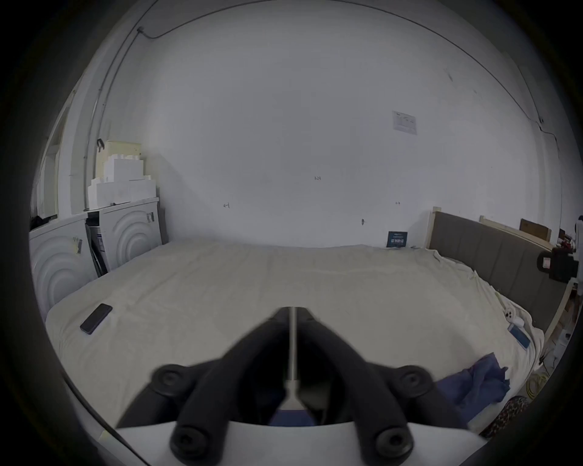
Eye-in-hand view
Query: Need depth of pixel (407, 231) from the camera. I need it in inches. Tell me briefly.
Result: Maybe 45.3 inches.
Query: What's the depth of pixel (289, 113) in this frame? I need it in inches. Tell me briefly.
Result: It's roughly 39.4 inches from the lens.
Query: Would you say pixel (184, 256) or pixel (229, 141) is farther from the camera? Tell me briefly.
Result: Pixel (229, 141), by depth.
